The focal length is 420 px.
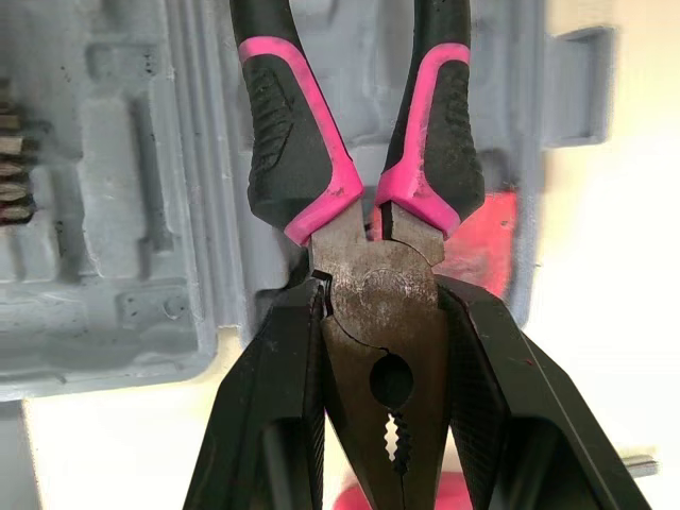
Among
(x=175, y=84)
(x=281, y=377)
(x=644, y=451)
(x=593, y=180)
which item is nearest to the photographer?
(x=281, y=377)

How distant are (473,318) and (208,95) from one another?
0.116 metres

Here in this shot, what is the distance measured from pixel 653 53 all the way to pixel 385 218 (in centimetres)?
17.1

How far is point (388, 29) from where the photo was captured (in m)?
0.152

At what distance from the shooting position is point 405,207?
0.085 m

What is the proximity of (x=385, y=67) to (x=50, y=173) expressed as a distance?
0.418 ft

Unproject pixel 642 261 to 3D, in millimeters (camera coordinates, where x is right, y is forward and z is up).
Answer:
(144, 197, -3)

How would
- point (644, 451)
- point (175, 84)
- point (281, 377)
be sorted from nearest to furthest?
1. point (281, 377)
2. point (175, 84)
3. point (644, 451)

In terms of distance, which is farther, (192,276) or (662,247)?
(662,247)

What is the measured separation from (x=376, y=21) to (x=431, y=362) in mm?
129

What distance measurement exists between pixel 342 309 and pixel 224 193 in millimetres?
85

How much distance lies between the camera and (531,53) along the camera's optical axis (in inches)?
6.09

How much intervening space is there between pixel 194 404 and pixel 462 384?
0.141 meters

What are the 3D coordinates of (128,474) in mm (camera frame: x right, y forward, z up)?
(-95, 182, -97)

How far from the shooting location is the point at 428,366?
79 mm

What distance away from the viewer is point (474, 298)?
0.258 feet

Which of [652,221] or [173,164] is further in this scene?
[652,221]

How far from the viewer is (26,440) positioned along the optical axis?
17.1cm

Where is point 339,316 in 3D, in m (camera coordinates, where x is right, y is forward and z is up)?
(0.000, 0.081, -0.012)

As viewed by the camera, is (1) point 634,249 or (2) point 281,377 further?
(1) point 634,249

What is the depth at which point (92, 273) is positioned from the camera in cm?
15.5

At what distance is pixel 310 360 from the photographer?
0.066 meters

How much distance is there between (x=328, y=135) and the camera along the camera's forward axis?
8.3 centimetres
